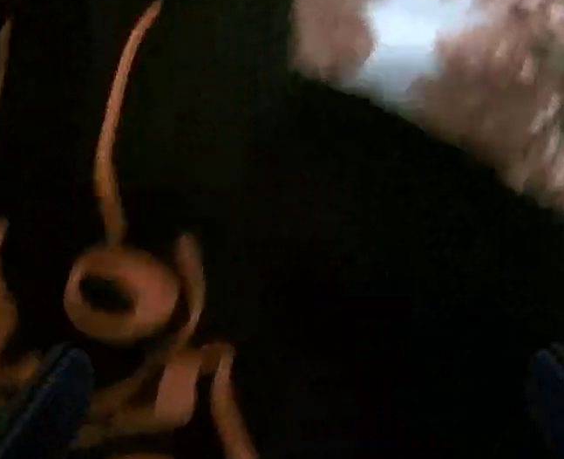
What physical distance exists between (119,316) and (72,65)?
5.67 inches

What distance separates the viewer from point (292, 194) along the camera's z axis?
0.21m

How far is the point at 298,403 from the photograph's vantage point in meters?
0.18

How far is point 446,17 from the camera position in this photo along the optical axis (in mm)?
273

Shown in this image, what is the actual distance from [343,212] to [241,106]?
68 mm

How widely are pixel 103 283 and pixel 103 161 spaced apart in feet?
0.18

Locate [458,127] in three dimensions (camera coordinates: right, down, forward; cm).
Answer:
(8.5, -4.9, 24.5)

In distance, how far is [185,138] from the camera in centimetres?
22.9

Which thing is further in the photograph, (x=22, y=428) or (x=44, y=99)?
(x=44, y=99)

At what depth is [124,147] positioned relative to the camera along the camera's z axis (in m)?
0.23

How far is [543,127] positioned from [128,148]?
19.6cm

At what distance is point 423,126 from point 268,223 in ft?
0.26

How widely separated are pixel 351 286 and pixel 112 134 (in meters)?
0.13

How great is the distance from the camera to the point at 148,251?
0.21m

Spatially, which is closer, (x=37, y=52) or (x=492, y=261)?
(x=492, y=261)

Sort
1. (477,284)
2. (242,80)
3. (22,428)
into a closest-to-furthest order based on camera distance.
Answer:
1. (22,428)
2. (477,284)
3. (242,80)

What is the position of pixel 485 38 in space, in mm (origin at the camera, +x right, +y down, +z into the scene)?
(110, -102, 262)

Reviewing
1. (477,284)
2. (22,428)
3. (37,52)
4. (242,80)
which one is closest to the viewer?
(22,428)

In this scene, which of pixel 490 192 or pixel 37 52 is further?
pixel 37 52

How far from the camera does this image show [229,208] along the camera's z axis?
0.708ft

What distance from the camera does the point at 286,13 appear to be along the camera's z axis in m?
0.27

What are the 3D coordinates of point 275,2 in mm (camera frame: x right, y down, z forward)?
(-4, -120, 266)

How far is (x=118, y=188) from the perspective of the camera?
22.5 cm
